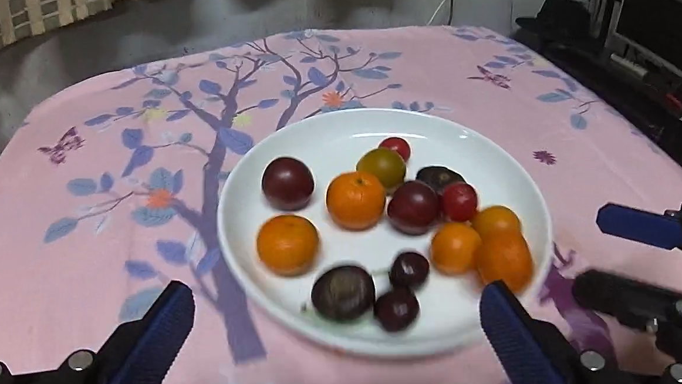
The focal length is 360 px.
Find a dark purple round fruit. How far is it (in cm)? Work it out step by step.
Location: (287, 177)
Edge pixels: (262, 184), (314, 184)
Apparent size = 314 - 262 = 52 px
Real size ≈ 4.1 cm
Depth = focal length × real size / apparent size = 360 × 4.1 / 52 = 28.4 cm
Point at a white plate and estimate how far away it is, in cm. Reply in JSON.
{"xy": [329, 142], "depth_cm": 34.9}
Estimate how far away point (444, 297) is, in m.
0.229
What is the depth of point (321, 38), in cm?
56.6
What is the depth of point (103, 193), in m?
0.303
